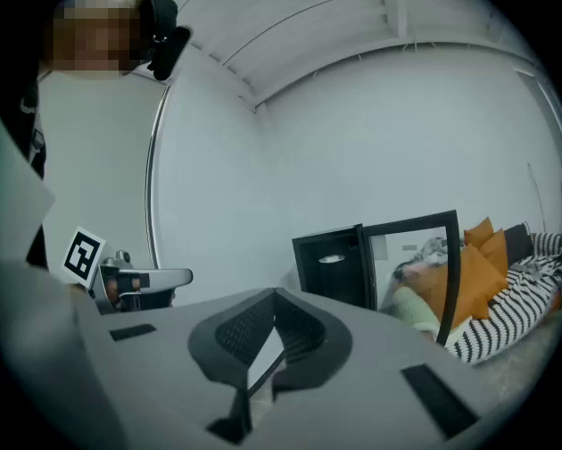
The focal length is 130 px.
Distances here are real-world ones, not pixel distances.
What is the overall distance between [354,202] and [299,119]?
1.038m

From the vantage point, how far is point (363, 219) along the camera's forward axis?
0.976 m

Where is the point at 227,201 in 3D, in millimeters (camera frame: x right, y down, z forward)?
(-368, -161, 874)

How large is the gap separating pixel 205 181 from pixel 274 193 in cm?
75.1

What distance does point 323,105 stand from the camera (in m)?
1.053

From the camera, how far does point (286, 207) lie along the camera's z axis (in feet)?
4.418

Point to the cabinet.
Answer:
(337,264)

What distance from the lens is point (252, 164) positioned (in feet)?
3.890

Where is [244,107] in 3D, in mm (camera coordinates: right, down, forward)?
(-429, -1406, 1278)

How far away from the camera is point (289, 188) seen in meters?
1.320

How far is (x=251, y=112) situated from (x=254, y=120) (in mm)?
143

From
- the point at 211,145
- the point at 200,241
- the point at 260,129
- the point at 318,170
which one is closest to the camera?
the point at 200,241

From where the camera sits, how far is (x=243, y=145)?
3.708 ft

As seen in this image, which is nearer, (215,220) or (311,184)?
(215,220)

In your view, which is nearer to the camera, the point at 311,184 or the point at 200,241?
the point at 200,241

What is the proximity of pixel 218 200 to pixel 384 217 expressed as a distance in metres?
1.209

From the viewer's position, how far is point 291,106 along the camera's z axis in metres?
1.239

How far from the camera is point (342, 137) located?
100.7 cm
